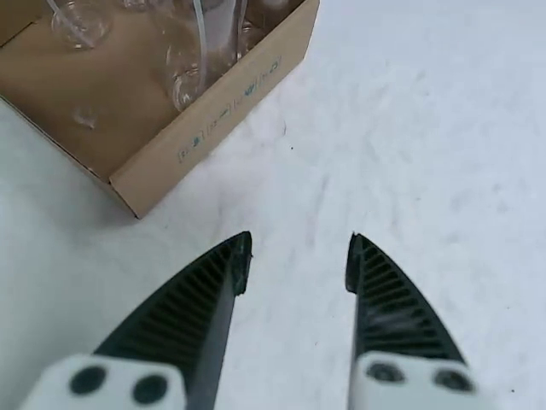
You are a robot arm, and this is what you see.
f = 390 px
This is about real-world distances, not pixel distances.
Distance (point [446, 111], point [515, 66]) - 7.2cm
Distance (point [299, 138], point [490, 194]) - 12.4cm
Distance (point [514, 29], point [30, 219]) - 35.9cm
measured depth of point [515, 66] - 28.0cm
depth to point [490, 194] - 24.4cm
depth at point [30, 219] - 22.1cm
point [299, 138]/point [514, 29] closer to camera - point [299, 138]
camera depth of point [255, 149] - 24.4cm
